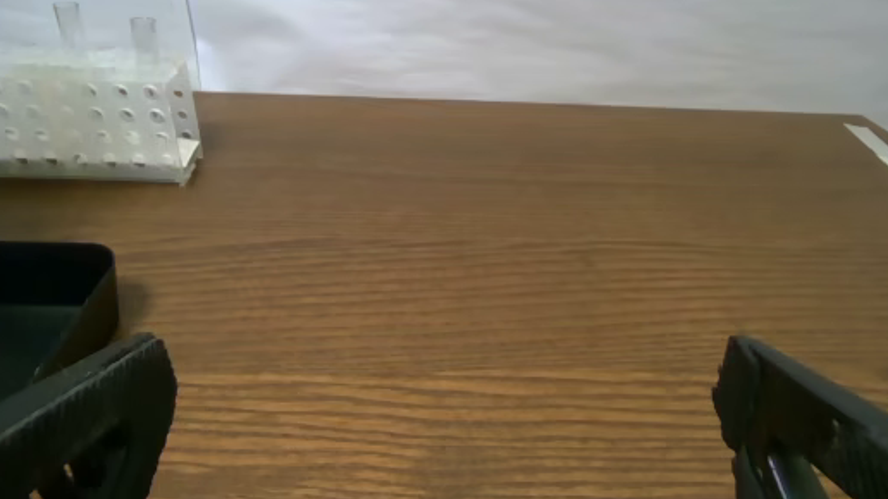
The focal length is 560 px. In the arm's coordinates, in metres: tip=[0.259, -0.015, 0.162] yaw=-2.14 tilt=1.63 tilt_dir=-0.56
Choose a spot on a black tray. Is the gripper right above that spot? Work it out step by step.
Black tray: at (4, 303)
Spot straight below the gripper: below the picture
Gap right in the picture ~ -0.259 m
Gap up in the picture ~ 0.158 m
Picture right, in the arm's axes = (cos(yaw), sin(yaw)) = (cos(-2.14), sin(-2.14)) = (-0.539, -0.842)
Picture up, in the arm's axes = (-sin(yaw), cos(yaw)) = (0.842, -0.539)
Move = gap right * picture right + gap up * picture up = -0.259 * (-0.539, -0.842) + 0.158 * (0.842, -0.539) = (0.273, 0.133) m
Target = tip + move = (0.259, -0.015) + (0.273, 0.133) = (0.532, 0.118) m
Distance to move = sqrt(0.273**2 + 0.133**2) = 0.304 m
Lined up (within 0.02 m)? 0.304 >= 0.02, so no
